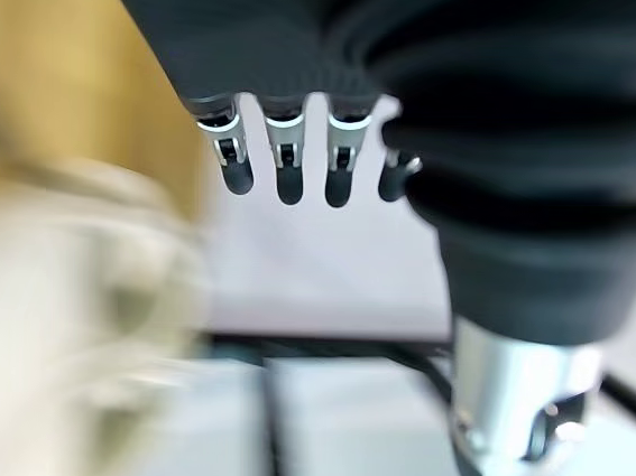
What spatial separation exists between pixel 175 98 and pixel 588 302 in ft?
0.94

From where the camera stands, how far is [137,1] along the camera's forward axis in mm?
63

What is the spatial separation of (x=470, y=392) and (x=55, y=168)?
9.58 inches

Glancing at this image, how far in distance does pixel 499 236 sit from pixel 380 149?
0.33 m

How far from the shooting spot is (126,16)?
9.94 inches

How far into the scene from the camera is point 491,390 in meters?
0.08

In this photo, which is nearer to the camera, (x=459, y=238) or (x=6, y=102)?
(x=459, y=238)

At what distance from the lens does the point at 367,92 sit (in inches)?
3.10

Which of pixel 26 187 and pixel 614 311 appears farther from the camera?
pixel 26 187

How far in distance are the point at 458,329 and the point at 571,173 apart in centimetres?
4.7

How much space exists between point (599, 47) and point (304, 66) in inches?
2.04

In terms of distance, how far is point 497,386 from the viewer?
0.08m

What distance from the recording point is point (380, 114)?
358 mm

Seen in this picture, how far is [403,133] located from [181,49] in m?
0.05

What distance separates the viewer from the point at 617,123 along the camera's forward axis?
43 millimetres

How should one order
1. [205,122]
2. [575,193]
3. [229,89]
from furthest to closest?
[205,122]
[229,89]
[575,193]

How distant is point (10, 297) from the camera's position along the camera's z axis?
0.17 meters

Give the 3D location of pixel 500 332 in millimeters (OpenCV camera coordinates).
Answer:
(39, 20, 71)

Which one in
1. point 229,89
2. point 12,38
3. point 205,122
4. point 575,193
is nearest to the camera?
point 575,193

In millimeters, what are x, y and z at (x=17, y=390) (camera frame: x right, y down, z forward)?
(-139, 71, 167)

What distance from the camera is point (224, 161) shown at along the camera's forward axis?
6.82 inches

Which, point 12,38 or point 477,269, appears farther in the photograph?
point 12,38

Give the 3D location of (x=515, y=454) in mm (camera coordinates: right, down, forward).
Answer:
(55, 60, 91)
